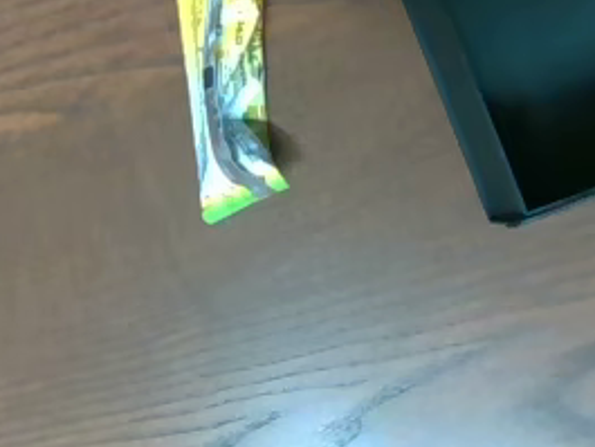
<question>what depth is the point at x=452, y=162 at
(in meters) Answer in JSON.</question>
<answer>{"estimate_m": 0.357}</answer>
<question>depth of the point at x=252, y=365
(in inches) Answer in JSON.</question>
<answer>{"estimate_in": 14.7}</answer>
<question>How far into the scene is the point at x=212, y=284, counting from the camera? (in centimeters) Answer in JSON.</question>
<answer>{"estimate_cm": 37.5}</answer>
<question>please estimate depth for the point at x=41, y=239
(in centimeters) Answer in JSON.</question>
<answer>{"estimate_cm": 38.9}</answer>
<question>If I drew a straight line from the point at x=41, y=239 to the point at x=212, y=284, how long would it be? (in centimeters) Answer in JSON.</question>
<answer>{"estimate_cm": 9.7}</answer>
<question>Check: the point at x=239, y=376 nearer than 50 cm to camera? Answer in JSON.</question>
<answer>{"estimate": true}</answer>
